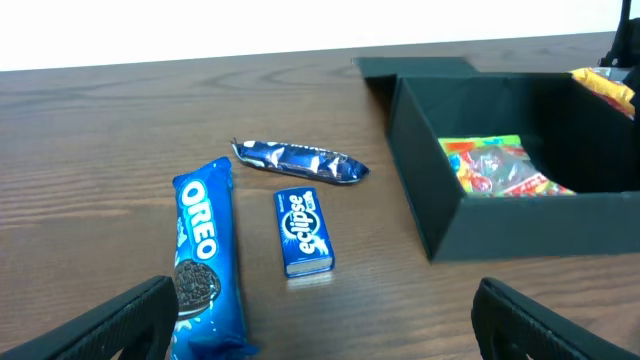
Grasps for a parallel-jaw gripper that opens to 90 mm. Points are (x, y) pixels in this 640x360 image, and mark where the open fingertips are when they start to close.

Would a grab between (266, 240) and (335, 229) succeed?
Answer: Yes

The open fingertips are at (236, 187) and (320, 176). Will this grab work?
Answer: No

